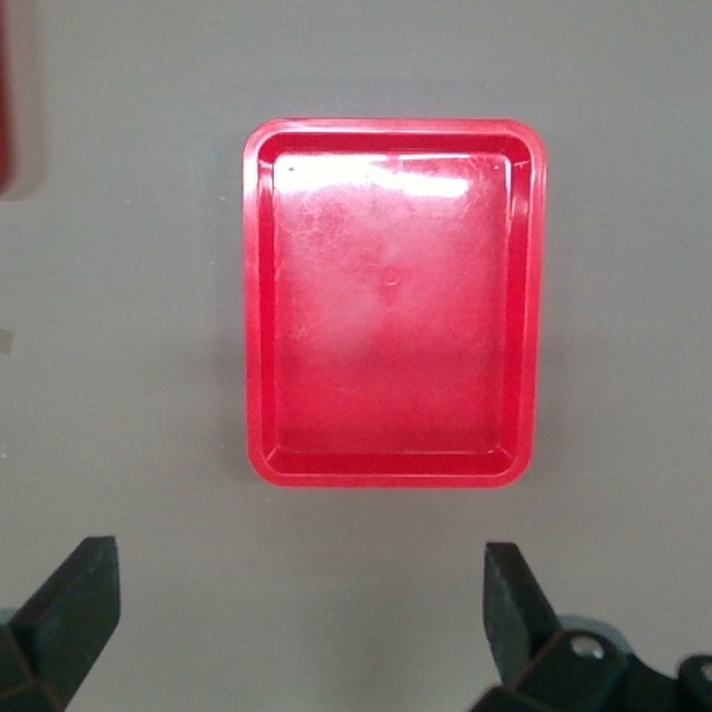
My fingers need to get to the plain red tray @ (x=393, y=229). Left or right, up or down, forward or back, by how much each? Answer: 5.6 cm to the right, then 10.2 cm up, then 42.6 cm forward
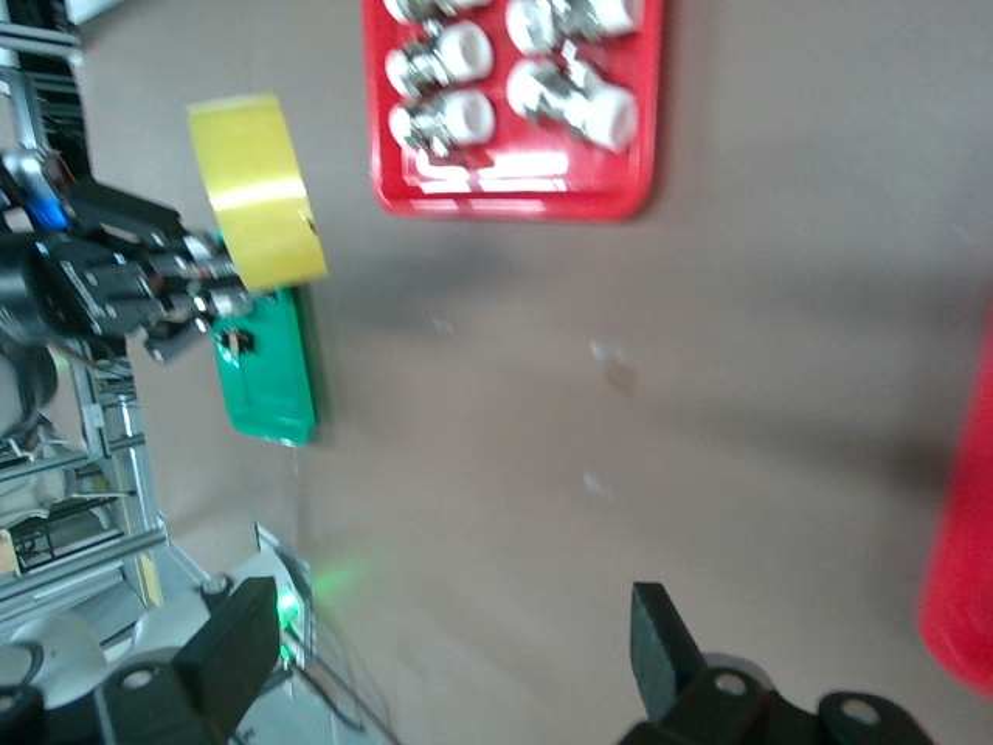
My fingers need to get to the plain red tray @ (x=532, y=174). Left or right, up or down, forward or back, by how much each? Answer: 4.3 cm to the right, then 19.3 cm up, then 39.3 cm forward
